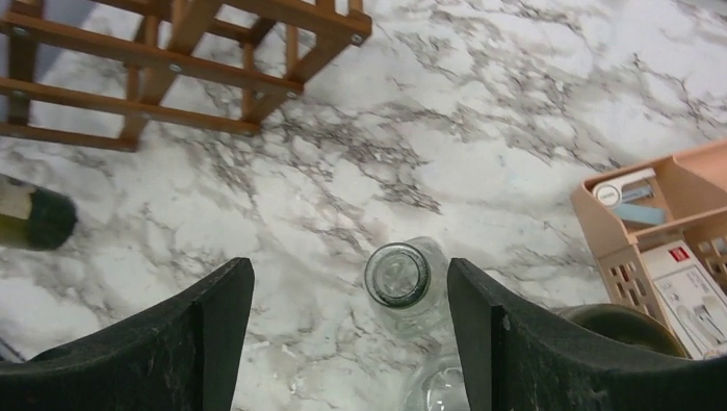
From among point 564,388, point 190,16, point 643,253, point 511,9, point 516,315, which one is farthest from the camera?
point 511,9

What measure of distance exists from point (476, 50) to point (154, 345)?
0.491 meters

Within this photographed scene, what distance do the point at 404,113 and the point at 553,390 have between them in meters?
0.450

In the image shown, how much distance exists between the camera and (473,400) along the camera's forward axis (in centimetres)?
11.5

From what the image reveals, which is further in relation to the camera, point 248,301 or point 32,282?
point 32,282

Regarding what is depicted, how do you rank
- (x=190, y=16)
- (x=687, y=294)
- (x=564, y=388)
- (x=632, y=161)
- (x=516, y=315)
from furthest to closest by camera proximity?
1. (x=632, y=161)
2. (x=687, y=294)
3. (x=190, y=16)
4. (x=516, y=315)
5. (x=564, y=388)

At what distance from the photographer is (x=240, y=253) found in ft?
1.613

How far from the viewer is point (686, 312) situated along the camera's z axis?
1.156ft

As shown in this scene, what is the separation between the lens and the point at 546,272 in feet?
1.410

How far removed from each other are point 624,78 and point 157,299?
0.551 m

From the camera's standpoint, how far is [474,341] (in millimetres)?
113

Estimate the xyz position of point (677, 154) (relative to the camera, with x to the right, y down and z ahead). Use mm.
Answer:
(279, -45, 395)

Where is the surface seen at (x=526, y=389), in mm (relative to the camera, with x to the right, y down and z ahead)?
(28, 32, 77)

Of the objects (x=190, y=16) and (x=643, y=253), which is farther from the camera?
(x=643, y=253)

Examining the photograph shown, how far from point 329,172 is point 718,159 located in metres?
0.369

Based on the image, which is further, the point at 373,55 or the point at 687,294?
the point at 373,55

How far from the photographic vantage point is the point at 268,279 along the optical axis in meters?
0.479

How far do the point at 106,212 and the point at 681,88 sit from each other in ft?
2.117

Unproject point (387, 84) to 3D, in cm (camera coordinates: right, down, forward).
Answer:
(2.7, -13.6, 50.9)

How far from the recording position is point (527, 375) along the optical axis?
0.249ft

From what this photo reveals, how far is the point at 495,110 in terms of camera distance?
479 millimetres

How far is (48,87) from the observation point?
0.407m

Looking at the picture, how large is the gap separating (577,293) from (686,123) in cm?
20.4
